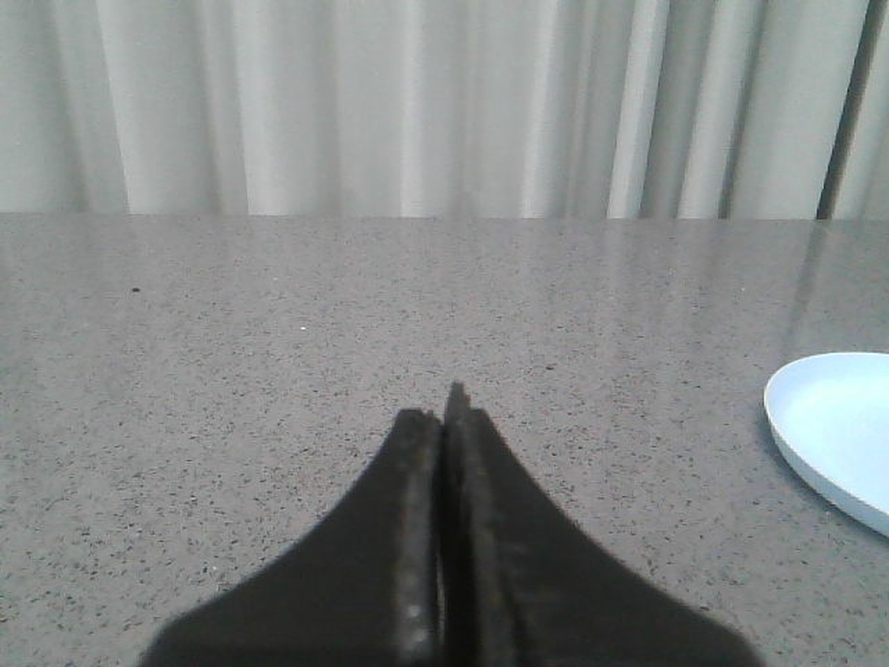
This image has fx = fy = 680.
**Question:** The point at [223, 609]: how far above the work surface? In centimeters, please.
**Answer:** 19.0 centimeters

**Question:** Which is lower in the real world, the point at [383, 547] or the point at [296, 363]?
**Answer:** the point at [296, 363]

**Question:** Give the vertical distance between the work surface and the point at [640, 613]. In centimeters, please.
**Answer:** 18.8 centimeters

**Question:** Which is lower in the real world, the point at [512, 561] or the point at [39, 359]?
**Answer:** the point at [39, 359]

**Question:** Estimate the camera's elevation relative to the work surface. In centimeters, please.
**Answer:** 24.1 centimeters

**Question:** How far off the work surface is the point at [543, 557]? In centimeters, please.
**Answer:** 18.5 centimeters

